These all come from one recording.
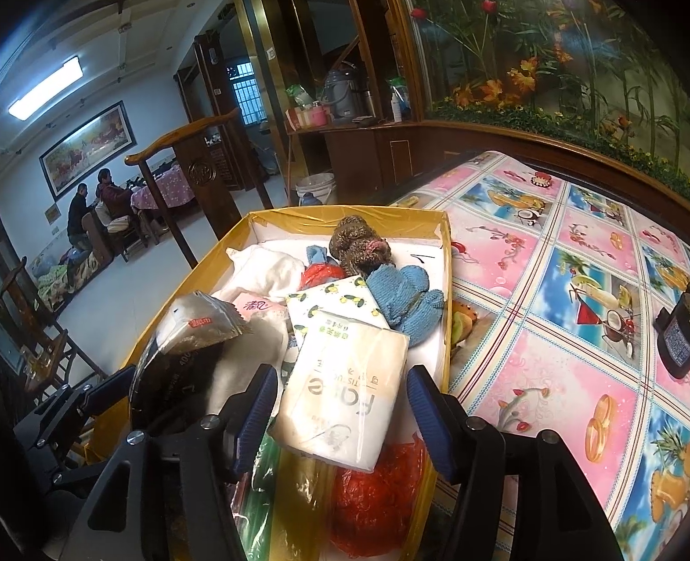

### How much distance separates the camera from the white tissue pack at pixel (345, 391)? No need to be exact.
By my estimate, the white tissue pack at pixel (345, 391) is 0.10 m from the camera.

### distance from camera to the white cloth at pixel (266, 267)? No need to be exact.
The white cloth at pixel (266, 267) is at a depth of 0.23 m.

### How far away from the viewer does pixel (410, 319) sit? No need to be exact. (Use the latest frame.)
The camera sees pixel (410, 319) at a depth of 0.17 m.

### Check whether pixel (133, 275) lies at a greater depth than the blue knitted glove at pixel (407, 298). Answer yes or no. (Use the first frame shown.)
yes

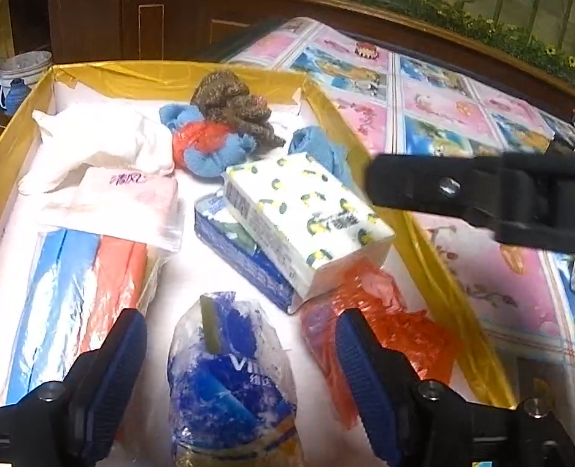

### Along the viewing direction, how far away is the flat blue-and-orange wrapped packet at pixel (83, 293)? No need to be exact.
The depth of the flat blue-and-orange wrapped packet at pixel (83, 293) is 0.13 m.

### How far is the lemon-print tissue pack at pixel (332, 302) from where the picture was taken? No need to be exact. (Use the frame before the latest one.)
From the lens, the lemon-print tissue pack at pixel (332, 302) is about 0.16 m away.

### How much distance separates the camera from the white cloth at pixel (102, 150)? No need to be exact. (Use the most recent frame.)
The distance between the lens and the white cloth at pixel (102, 150) is 0.20 m.

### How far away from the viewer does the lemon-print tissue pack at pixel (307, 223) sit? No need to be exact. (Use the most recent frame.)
The range from the camera to the lemon-print tissue pack at pixel (307, 223) is 0.16 m.

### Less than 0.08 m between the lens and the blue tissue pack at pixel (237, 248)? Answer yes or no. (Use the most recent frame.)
no

